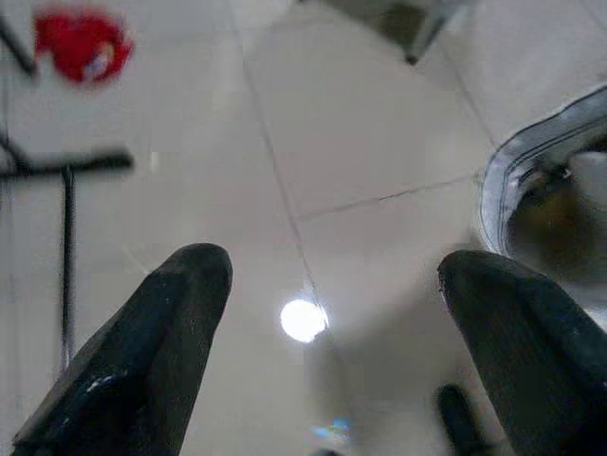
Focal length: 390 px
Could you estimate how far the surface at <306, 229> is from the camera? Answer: Roughly 85.2 cm.
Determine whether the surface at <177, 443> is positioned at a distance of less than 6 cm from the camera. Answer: No
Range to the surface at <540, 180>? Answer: The camera is 41.3 cm from the surface at <540, 180>.
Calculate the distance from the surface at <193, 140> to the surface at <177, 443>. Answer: About 88.7 cm apart.
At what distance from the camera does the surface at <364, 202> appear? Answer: 88.5 cm, roughly.
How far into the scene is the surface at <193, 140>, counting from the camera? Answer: I'd say 89.3 cm.
